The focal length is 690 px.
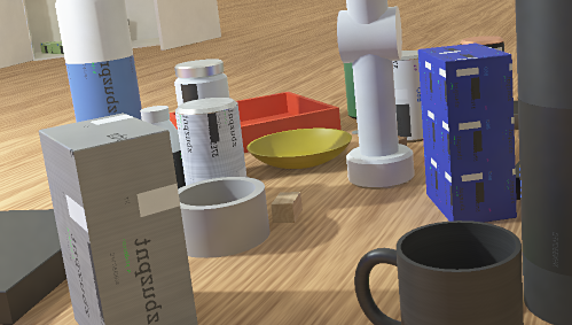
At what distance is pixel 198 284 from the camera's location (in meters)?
0.61

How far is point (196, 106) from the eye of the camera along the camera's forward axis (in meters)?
0.73

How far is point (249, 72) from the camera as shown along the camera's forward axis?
173.4 cm

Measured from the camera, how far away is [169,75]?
6.015 ft

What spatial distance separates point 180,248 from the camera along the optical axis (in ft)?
1.66

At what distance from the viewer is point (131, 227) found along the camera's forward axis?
482 millimetres

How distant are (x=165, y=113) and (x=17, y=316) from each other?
0.27 metres

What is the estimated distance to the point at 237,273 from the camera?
0.62m

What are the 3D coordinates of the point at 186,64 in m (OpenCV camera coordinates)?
(-0.120, -0.118, 0.841)

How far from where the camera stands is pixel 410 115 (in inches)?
37.18

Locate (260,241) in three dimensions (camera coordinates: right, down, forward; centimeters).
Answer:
(-2.4, 7.6, 67.5)

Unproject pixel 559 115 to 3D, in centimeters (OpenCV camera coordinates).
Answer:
(17.4, -3.0, 42.8)

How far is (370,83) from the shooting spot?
2.511ft
